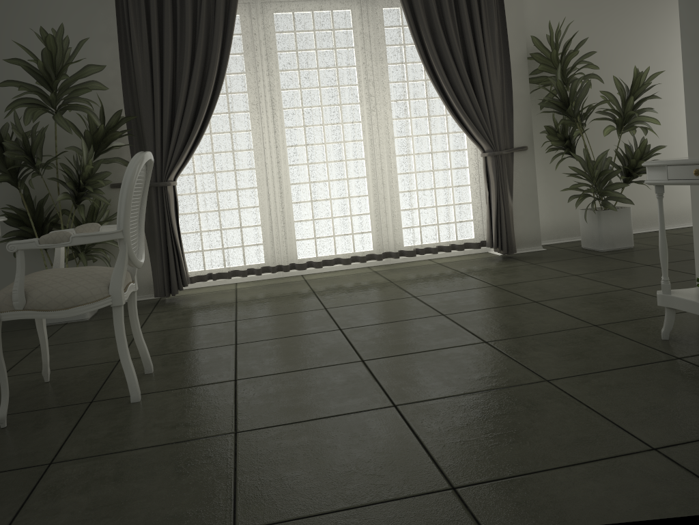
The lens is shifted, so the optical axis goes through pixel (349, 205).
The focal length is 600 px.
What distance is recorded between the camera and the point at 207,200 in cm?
497

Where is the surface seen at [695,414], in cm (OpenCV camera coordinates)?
(111, 67, 194)

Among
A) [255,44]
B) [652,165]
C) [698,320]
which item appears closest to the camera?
[652,165]

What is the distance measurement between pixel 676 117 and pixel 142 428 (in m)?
5.95

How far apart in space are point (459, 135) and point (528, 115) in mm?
745

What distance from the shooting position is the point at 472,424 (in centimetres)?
202

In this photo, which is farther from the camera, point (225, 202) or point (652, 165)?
point (225, 202)

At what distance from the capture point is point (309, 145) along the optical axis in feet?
16.7

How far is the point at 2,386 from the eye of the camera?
2396 millimetres

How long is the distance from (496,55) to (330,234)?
2.11m

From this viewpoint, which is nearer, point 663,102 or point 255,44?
point 255,44

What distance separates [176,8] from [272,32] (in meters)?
0.79

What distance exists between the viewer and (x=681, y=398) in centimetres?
207

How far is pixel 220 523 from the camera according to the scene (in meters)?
1.57

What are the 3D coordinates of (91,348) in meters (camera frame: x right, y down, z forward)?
(-1.51, 0.83, 3.53)

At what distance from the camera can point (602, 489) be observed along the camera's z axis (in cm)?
156

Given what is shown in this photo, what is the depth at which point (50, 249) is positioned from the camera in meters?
4.84

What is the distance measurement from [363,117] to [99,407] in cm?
337

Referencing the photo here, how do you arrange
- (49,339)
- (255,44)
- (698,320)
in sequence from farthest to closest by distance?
1. (255,44)
2. (49,339)
3. (698,320)

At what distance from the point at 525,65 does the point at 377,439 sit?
4.37 meters

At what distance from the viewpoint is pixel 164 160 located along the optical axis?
15.4 feet

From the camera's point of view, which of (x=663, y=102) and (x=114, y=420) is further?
(x=663, y=102)

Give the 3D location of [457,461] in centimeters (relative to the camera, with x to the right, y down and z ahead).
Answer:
(32, 75, 178)
